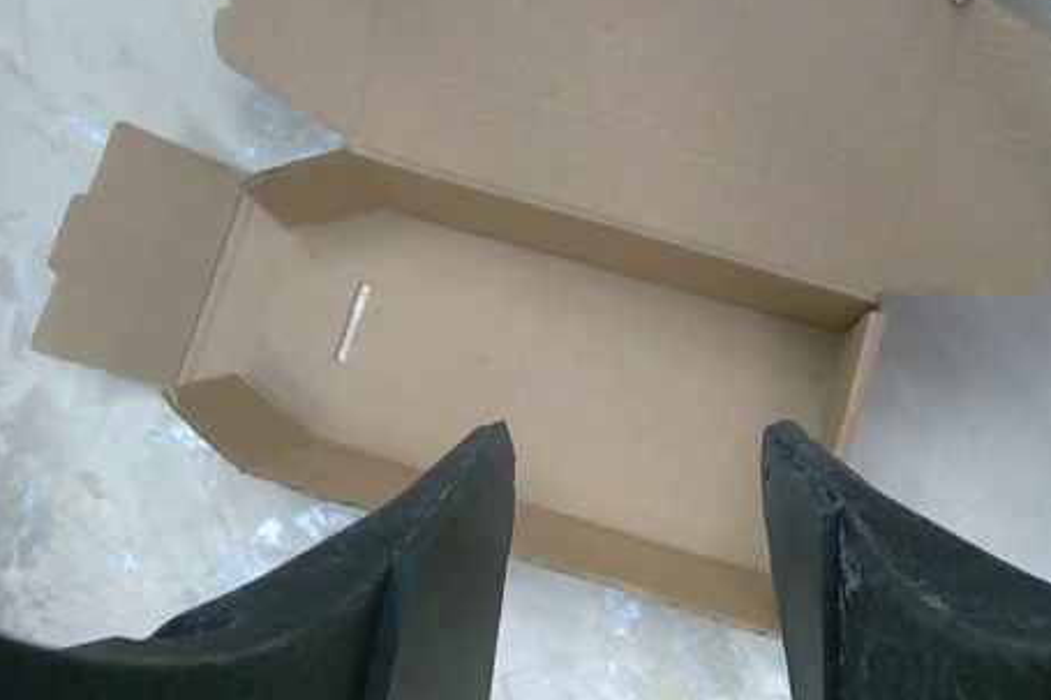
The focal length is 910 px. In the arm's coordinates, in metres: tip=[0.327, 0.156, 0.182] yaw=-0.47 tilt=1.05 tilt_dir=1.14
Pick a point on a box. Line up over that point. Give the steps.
Box: at (657, 130)
Spot straight below the gripper: (673, 467)
Error right in the image: about -0.002 m
Error up in the image: about 0.097 m
Image right, in the arm's axes = (cos(yaw), sin(yaw)) = (cos(-0.47), sin(-0.47)) = (0.892, -0.453)
Image up, in the arm's axes = (-sin(yaw), cos(yaw)) = (0.453, 0.892)
Move = error right * image right + error up * image up = -0.002 * (0.892, -0.453) + 0.097 * (0.453, 0.892) = (0.042, 0.087) m
New position = tip + move = (0.327, 0.156) + (0.042, 0.087) = (0.369, 0.243) m
Distance to move = sqrt(0.042^2 + 0.087^2) = 0.097 m
Lined up before moving (within 0.02 m)? 0.097 >= 0.02, so no
